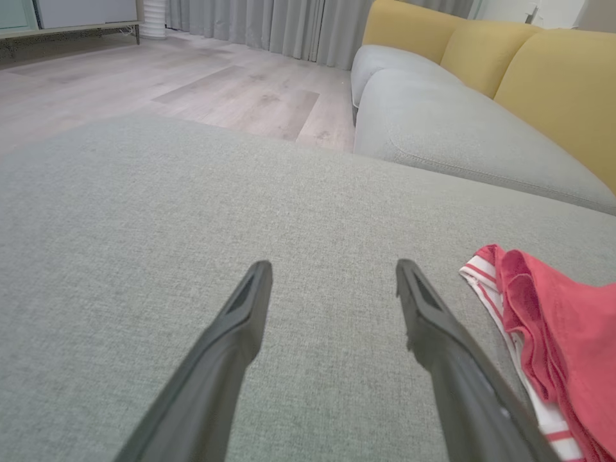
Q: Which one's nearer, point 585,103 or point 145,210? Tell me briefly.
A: That's point 145,210.
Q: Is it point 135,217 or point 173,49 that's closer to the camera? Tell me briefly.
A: Point 135,217 is closer to the camera.
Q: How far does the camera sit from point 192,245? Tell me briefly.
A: Its depth is about 226 millimetres.
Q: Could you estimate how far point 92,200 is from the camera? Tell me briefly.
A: Its depth is about 257 millimetres.
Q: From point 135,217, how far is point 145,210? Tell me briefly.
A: approx 12 millimetres
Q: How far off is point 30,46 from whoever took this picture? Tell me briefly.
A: Depth: 2009 millimetres.
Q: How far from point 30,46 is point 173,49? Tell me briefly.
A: My estimate is 939 millimetres.
